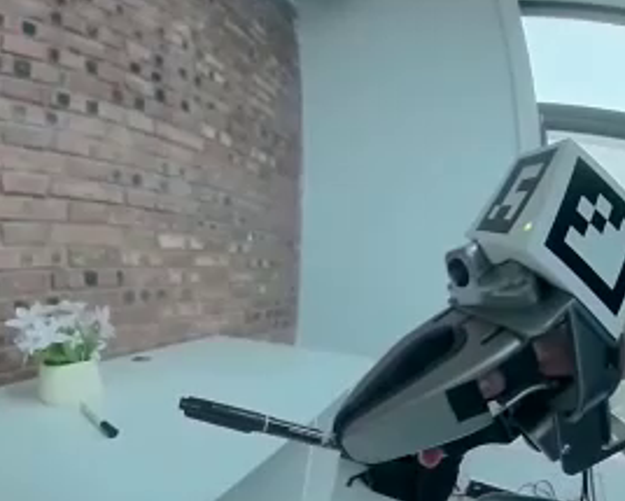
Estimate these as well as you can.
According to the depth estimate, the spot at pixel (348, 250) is 2.04 m from the camera.
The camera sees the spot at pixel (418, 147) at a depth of 1.98 m.
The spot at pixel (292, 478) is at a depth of 0.82 m.
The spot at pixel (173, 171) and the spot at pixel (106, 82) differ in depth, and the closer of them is the spot at pixel (106, 82).
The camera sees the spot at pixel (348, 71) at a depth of 2.11 m.
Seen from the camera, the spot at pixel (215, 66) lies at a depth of 1.42 m.
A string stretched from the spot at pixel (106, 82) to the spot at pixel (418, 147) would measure 1.51 m.
